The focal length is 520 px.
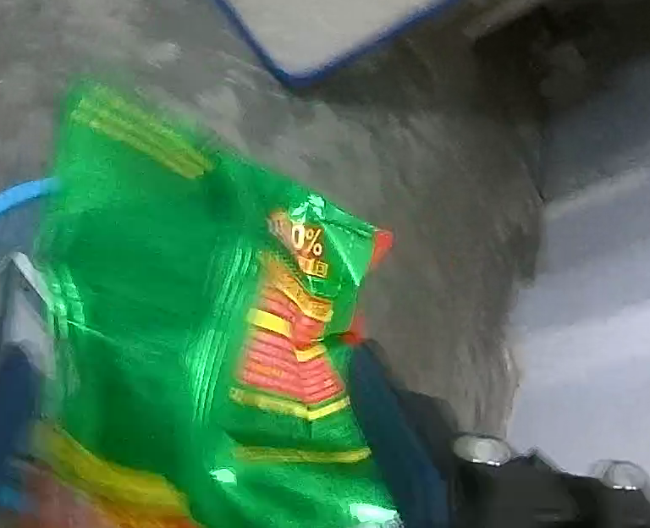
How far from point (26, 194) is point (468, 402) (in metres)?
1.111

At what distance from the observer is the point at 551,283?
1.723 meters

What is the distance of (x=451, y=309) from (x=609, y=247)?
0.866 meters

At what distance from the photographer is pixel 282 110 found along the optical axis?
0.911 metres

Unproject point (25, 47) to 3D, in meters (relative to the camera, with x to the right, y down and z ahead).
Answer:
(-0.373, -0.279, 0.543)

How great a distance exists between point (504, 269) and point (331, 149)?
833 millimetres

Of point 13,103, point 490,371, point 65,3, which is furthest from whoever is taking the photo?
point 490,371

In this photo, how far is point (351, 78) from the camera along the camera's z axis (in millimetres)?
1147

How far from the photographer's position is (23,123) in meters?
0.523

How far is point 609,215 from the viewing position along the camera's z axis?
1819 mm

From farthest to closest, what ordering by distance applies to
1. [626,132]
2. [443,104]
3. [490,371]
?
[626,132], [443,104], [490,371]

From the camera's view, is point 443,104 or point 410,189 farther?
point 443,104

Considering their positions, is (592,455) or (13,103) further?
(592,455)

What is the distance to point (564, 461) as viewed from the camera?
45.18 inches

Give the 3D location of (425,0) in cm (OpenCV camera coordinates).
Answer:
(18.2, -41.3, 75.6)

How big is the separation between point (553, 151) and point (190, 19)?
2289mm

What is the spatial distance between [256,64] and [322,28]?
0.142 metres

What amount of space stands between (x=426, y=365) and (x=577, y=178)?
158.8 cm

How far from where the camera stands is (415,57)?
1.493m

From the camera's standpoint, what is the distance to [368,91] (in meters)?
1.185

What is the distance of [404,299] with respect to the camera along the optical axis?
105.8 centimetres

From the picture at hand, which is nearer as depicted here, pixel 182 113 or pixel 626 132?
pixel 182 113

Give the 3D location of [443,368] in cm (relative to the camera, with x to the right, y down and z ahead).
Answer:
(27.1, 23.0, 112.6)
